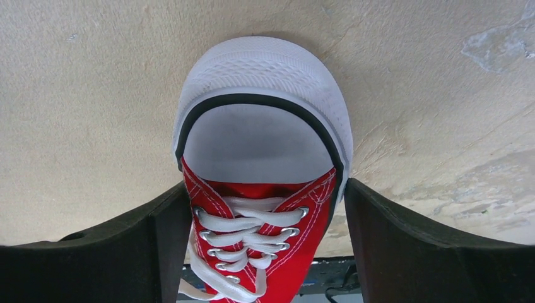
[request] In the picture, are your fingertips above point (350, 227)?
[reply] Yes.
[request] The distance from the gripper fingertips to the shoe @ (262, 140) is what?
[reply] The shoe @ (262, 140) lies roughly 4.6 cm from the fingertips.
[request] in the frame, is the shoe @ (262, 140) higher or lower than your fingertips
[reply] The shoe @ (262, 140) is higher in the frame.
